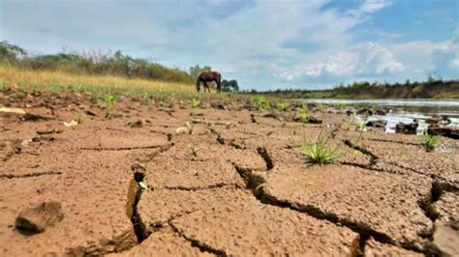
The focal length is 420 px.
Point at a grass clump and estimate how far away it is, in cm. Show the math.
Location: (320, 150)
Endpoints: (301, 146), (342, 155)
Size in the image = √((342 - 301)² + (155 - 146)²) = 42 px
Actual size ≈ 14.8 cm
Distance = focal length · actual size / size in the image = 420 · 14.8 / 42 = 148.0 cm
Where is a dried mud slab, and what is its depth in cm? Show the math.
Location: (355, 200)
Endpoints: (266, 179), (429, 219)
Size in the image = √((429 - 266)² + (219 - 179)²) = 168 px
Actual size ≈ 46.1 cm
Distance = focal length · actual size / size in the image = 420 · 46.1 / 168 = 115.2 cm
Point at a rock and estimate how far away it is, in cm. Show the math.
Location: (39, 217)
Endpoints: (15, 226), (61, 209)
Size in the image = √((61 - 15)² + (226 - 209)²) = 49 px
Actual size ≈ 11.5 cm
Distance = focal length · actual size / size in the image = 420 · 11.5 / 49 = 98.6 cm
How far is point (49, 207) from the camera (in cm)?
102.0
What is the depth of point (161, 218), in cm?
105.7
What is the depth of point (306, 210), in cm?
111.0
